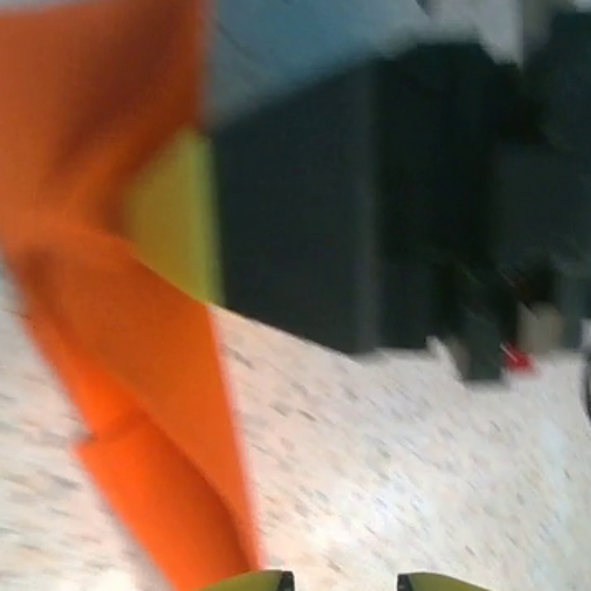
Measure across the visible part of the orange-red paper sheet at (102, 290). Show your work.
Real size ≈ 13.8 cm
Edges: (50, 7), (151, 554)
Size in the image = √((151 - 50)² + (554 - 7)²) = 556 px
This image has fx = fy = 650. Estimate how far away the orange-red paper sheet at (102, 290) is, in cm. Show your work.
Depth = focal length × real size / size in the image = 650 × 13.8 / 556 = 16.1 cm
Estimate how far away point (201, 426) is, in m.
0.179
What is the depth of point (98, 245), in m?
0.159
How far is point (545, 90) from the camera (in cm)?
10.6
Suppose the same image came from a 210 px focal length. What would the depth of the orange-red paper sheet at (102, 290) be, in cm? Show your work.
Depth = focal length × real size / size in the image = 210 × 13.8 / 556 = 5.2 cm
